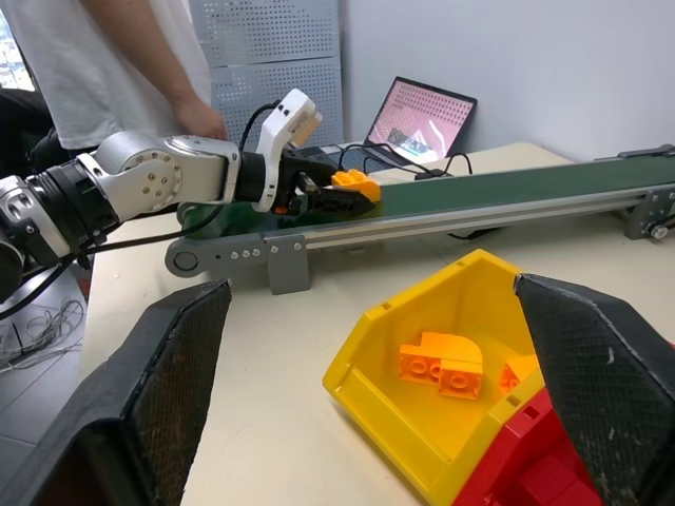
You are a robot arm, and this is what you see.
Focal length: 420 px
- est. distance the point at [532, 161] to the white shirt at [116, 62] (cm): 79.3
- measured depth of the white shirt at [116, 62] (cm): 76.3
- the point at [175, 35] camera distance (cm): 80.0
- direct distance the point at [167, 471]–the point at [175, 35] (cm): 91.0
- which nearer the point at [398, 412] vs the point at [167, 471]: point at [167, 471]
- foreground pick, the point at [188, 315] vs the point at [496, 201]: point at [188, 315]
